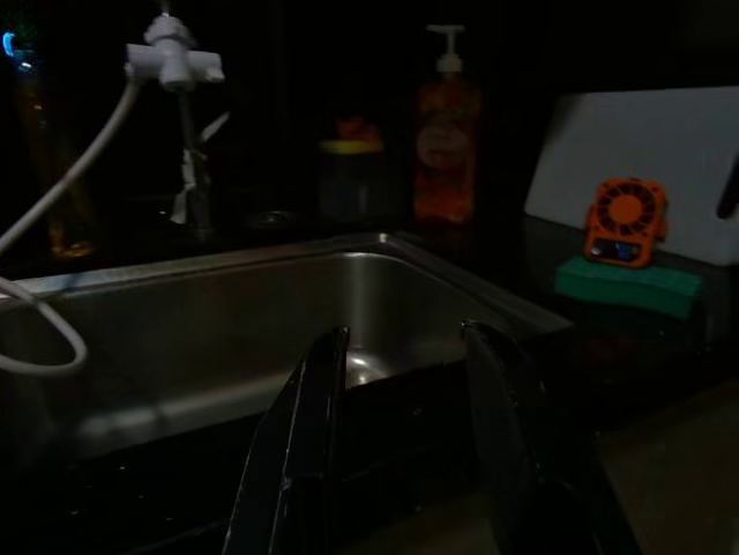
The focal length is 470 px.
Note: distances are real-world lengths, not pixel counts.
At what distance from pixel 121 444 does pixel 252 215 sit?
0.341 metres

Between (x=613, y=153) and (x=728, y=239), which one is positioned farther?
(x=613, y=153)

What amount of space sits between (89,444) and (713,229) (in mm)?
770

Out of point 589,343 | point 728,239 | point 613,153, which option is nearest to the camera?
point 589,343

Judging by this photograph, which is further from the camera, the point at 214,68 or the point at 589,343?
the point at 214,68

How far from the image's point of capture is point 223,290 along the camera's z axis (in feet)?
2.008

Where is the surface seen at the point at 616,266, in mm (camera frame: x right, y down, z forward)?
(249, -3, 468)

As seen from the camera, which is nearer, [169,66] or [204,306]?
[169,66]

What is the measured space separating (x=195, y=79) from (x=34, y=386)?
37.3 centimetres

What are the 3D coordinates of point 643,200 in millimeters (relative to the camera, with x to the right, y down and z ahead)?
(271, -68, 458)

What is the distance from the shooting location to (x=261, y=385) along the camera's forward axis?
0.644m

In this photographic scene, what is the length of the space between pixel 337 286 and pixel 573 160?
39.1cm

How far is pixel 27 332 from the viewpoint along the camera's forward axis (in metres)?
0.504

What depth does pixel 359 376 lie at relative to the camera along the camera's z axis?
0.666 meters

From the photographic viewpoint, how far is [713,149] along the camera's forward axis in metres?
0.546

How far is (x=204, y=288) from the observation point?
1.975 feet

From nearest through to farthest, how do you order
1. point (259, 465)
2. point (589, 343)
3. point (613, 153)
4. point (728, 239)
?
1. point (259, 465)
2. point (589, 343)
3. point (728, 239)
4. point (613, 153)

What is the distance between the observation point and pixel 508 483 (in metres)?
0.073

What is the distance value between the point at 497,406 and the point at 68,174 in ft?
1.807

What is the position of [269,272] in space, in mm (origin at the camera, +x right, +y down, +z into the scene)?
(-136, 4, 633)

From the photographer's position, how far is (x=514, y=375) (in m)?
0.084

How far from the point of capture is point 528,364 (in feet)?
0.291

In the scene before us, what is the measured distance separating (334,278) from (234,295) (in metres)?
0.141
